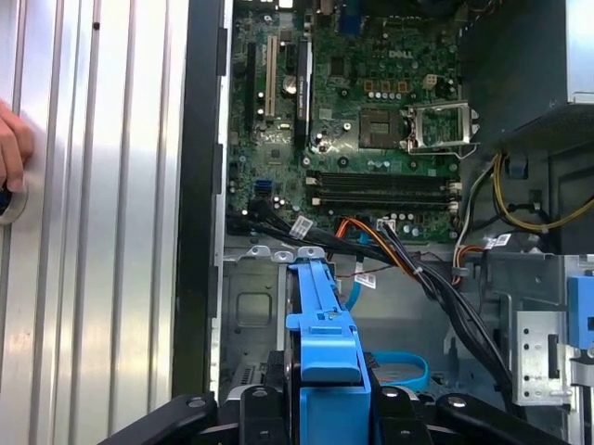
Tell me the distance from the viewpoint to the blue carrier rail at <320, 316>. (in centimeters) 14.4cm
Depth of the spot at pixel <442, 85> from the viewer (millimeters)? 395mm
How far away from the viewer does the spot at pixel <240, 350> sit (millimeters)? 384mm
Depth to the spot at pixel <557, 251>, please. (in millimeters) 382mm
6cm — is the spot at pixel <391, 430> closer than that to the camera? No
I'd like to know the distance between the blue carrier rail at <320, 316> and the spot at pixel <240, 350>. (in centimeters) 26.6cm
